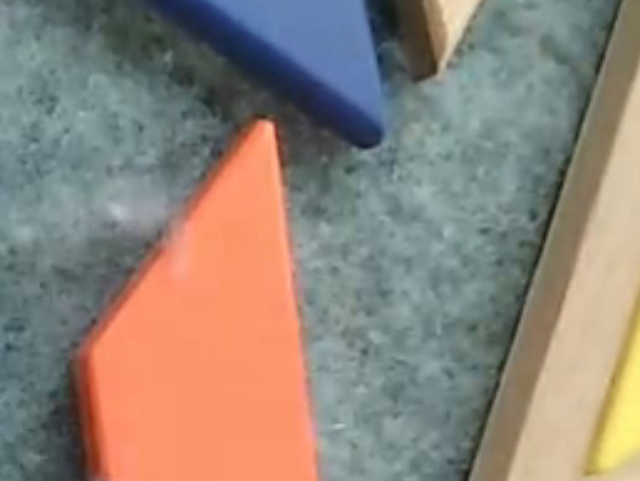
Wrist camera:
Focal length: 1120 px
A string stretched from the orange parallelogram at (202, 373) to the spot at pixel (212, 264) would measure 1.2 cm.
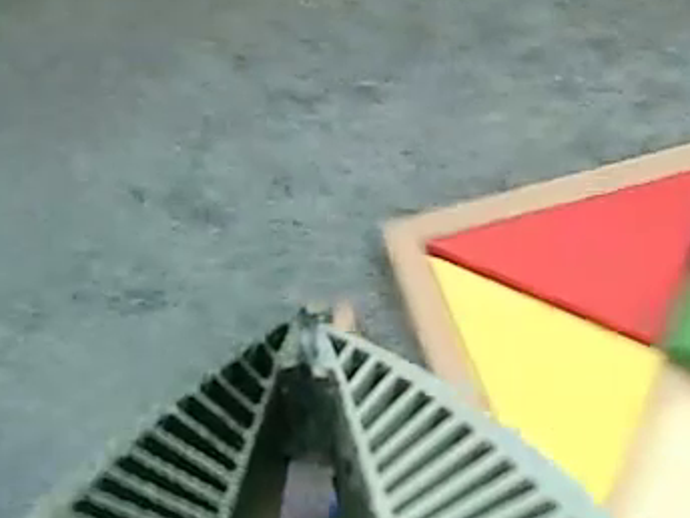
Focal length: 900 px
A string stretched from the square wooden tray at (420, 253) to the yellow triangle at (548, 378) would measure 5.2 cm.
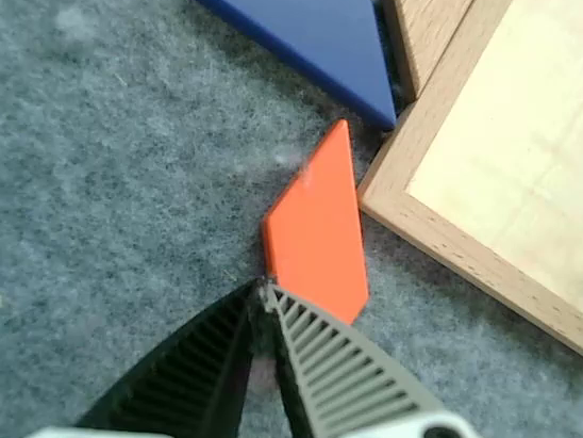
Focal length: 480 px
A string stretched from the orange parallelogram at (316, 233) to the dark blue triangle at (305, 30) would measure 5.0 cm.
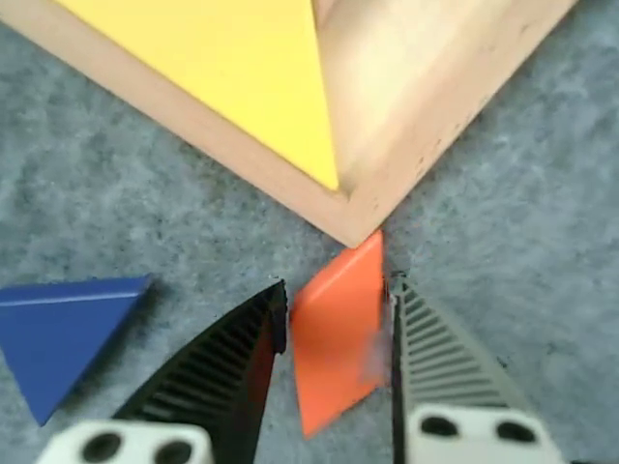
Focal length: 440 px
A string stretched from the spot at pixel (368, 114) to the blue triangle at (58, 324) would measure 9.9 cm.
